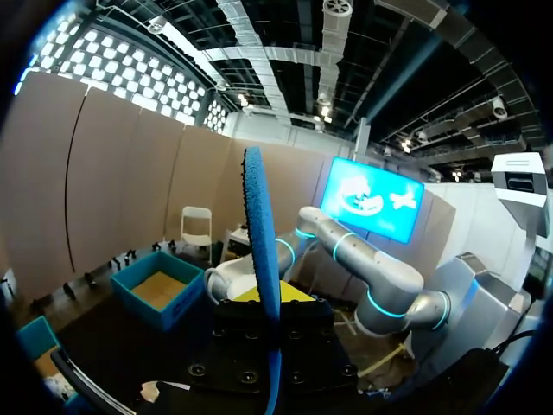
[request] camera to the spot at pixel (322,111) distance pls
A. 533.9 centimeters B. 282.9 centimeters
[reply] A. 533.9 centimeters
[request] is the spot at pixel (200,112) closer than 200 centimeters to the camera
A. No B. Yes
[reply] A. No
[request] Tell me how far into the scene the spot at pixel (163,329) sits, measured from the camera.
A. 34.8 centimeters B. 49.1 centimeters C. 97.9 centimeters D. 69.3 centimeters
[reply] B. 49.1 centimeters
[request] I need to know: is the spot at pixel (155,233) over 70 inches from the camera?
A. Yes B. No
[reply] A. Yes
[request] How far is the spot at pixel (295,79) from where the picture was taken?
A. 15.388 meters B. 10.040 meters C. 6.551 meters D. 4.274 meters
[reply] D. 4.274 meters
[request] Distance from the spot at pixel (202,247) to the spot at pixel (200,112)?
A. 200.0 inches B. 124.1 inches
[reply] A. 200.0 inches
